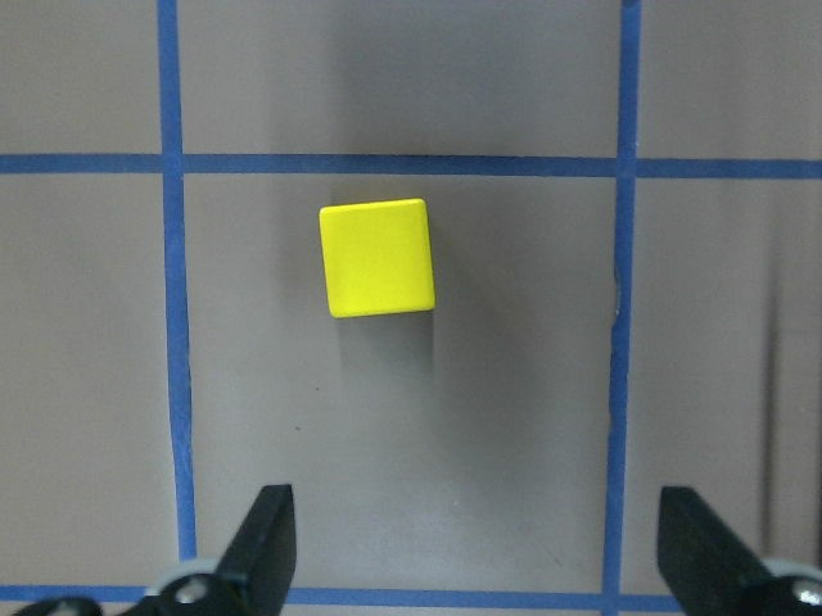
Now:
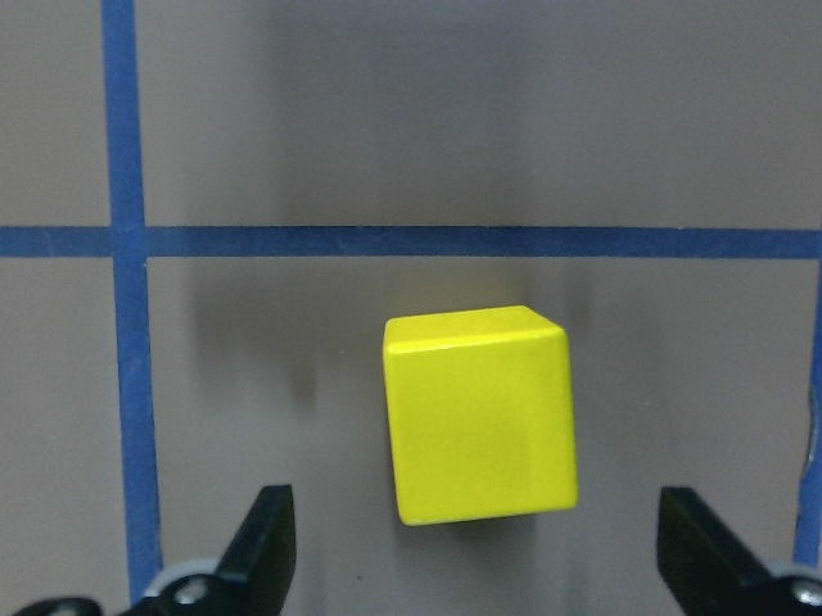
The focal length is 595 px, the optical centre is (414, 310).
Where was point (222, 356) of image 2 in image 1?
[230, 237]
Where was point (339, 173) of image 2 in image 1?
[303, 121]
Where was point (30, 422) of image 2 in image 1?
[109, 278]
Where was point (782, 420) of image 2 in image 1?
[594, 284]
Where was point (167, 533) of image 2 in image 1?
[194, 352]
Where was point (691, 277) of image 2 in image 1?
[530, 188]
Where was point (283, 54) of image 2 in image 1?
[269, 46]
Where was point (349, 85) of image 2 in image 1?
[310, 65]
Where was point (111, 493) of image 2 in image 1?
[158, 325]
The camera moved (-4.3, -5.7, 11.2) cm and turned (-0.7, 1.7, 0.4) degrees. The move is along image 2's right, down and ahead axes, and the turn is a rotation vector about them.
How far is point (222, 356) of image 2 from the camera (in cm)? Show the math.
Match in image 1: (230, 237)
Lens distortion: small
With the camera's turn undone = (230, 237) rotated by (0.7, -1.7, -0.4) degrees = (210, 230)
Parallax in y = 230 - 356 = -126 px
Pixels from centre = 230 - 310 = -80 px
Depth = (focal length * move down - pixels from centre * move ahead) / parallax = (595 * (-5.7) - (-80) * 11.2) / (-126) = (-3391.5 - (-896)) / (-126) = -2495.5 / (-126) = 19.8 cm
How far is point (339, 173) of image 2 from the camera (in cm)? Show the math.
Match in image 1: (303, 121)
Lens distortion: small
With the camera's turn undone = (303, 121) rotated by (0.7, -1.7, -0.4) degrees = (283, 113)
Parallax in y = 113 - 173 = -60 px
Pixels from centre = 113 - 310 = -197 px
Depth = (focal length * move down - pixels from centre * move ahead) / parallax = (595 * (-5.7) - (-197) * 11.2) / (-60) = (-3391.5 - (-2206.4)) / (-60) = -1185.1 / (-60) = 19.8 cm
